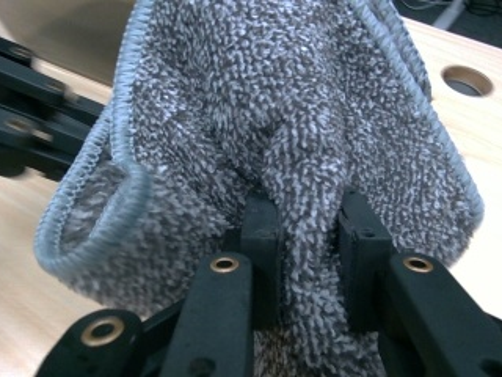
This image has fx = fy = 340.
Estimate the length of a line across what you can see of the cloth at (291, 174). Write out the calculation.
Actual size ~ 11.8 cm
Edges: (112, 96), (465, 250)
Size in the image = sqrt((465 - 112)**2 + (250 - 96)**2) = 385 px
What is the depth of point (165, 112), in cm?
9.2
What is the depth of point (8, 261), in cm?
20.3
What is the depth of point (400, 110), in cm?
11.3
